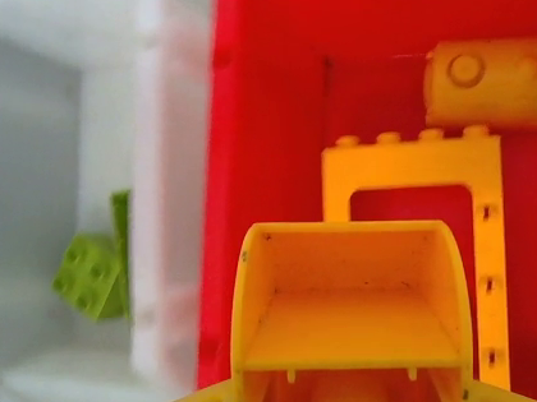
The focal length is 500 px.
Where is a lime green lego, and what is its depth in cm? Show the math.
Pixel: (87, 282)
Edges: (88, 234), (88, 315)
Apparent span = 315 - 234 = 81 px
Physical span ≈ 3.8 cm
Distance = focal length × physical span / apparent span = 500 × 3.8 / 81 = 23.5 cm
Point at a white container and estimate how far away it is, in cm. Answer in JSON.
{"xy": [76, 68], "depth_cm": 25.1}
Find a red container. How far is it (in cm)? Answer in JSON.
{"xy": [329, 21], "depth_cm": 17.6}
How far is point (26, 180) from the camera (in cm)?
23.2
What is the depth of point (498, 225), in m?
0.171
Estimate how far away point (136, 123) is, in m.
0.161
